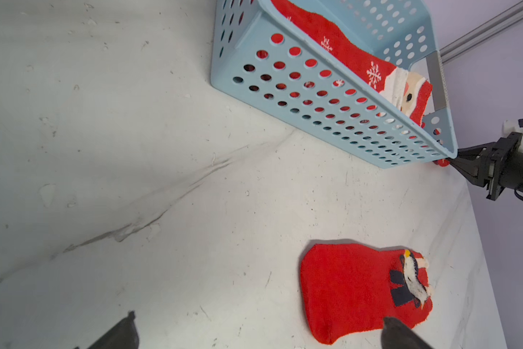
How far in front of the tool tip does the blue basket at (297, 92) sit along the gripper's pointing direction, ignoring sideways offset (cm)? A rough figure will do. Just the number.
15

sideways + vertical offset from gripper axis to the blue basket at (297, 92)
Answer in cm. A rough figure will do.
3 to the right and 7 up

